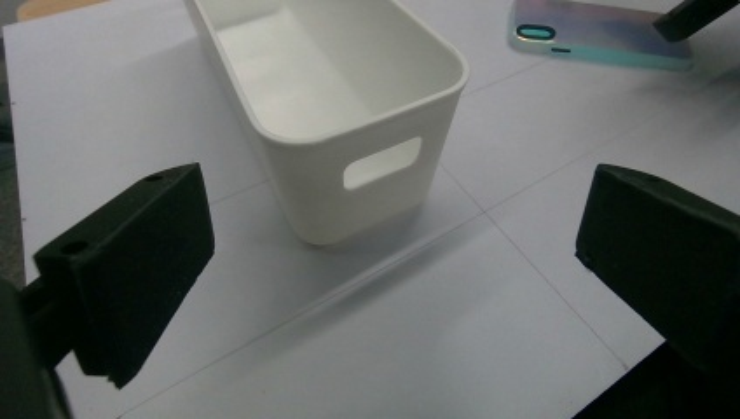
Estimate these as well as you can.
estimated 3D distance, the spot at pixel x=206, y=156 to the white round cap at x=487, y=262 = Not in view
